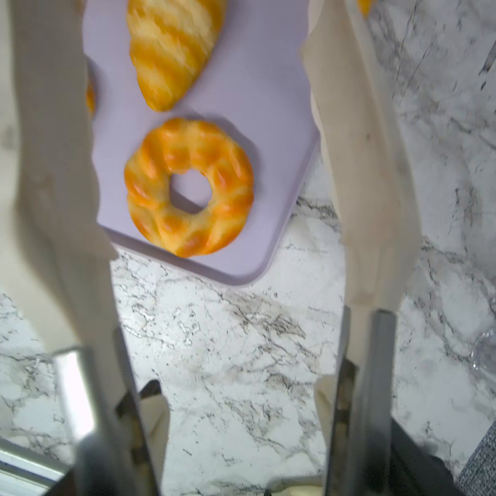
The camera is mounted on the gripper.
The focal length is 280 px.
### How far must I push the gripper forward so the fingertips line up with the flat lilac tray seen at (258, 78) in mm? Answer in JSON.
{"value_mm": 216}

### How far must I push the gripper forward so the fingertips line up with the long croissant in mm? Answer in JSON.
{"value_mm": 173}

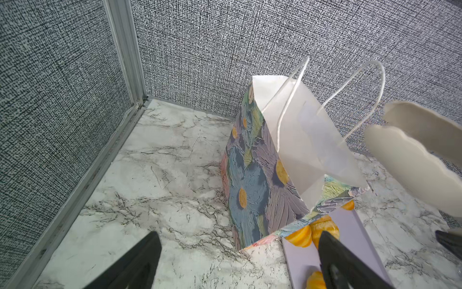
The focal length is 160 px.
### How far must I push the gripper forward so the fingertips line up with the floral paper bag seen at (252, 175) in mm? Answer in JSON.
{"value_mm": 161}

